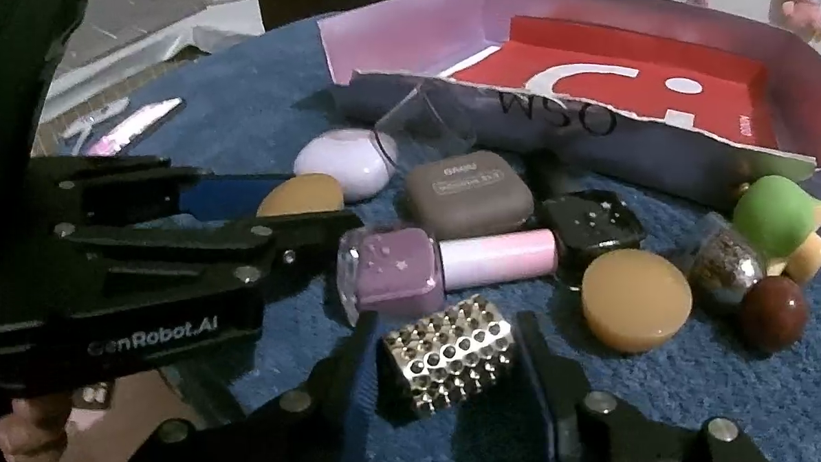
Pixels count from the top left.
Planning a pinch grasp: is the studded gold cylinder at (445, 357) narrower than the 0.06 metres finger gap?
yes

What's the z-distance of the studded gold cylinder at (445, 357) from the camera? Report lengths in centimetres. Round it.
11 centimetres

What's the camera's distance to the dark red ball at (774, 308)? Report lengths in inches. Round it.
4 inches

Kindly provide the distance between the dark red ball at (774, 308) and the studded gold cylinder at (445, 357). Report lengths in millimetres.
109 millimetres

